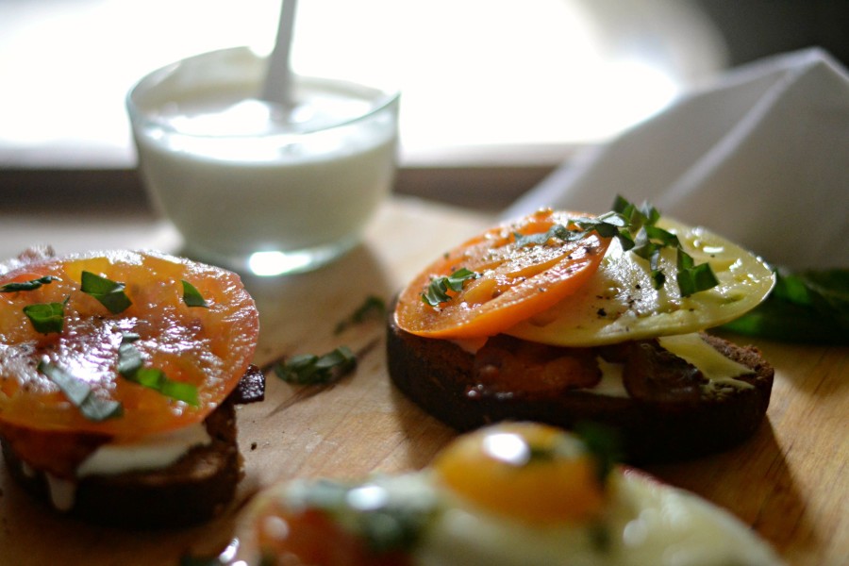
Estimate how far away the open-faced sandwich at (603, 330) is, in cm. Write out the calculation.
Endpoints: (397, 297), (775, 372)
Real size ~ 12.2 cm
Apparent size = sqrt((775 - 397)**2 + (372 - 297)**2) = 385 px
Focal length ~ 1770 px
Depth = focal length * real size / apparent size = 1770 * 12.2 / 385 = 56.1 cm
